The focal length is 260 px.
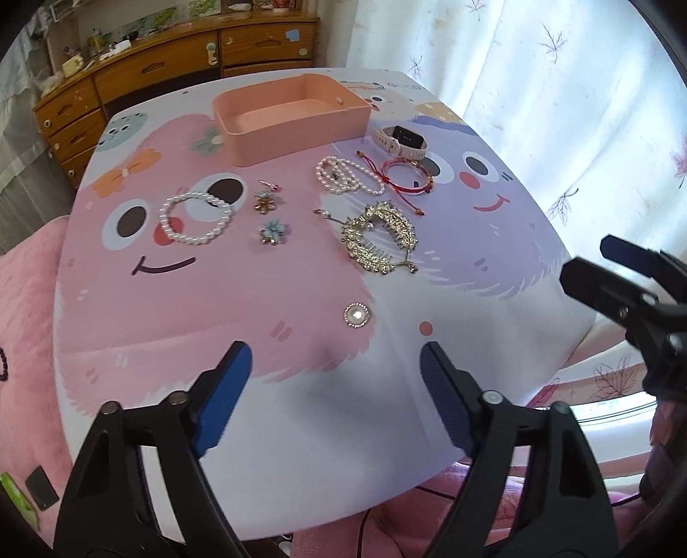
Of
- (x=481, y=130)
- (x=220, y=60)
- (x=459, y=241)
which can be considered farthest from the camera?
(x=220, y=60)

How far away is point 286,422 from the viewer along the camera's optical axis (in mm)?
163

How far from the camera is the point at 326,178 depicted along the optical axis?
0.273 metres

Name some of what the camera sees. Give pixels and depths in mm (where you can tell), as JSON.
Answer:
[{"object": "red cord bracelet", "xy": [406, 177]}, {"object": "round pearl brooch", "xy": [357, 316], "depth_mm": 208}, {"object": "gold hair comb", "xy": [380, 241], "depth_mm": 244}, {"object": "pearl necklace", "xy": [346, 177]}, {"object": "empty pink tray", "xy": [296, 122], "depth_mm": 253}, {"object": "pearl bracelet", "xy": [196, 218]}]

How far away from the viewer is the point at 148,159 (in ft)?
0.866

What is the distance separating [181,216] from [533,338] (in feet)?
1.274

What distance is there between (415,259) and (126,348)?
0.895ft

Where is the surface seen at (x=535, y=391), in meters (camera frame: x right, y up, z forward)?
(0.203, -0.125, 0.192)

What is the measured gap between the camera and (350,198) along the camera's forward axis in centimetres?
26.4

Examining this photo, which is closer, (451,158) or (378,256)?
(378,256)

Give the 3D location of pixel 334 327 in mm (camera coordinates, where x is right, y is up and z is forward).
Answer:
(-2, -45, 201)

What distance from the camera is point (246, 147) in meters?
0.245

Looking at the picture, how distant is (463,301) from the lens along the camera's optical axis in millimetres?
227

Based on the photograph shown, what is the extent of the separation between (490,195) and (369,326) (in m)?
0.258

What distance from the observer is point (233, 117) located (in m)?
0.312

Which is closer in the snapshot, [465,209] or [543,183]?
[465,209]

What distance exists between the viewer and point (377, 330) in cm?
20.4

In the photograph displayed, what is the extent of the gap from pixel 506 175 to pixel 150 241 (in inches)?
19.45
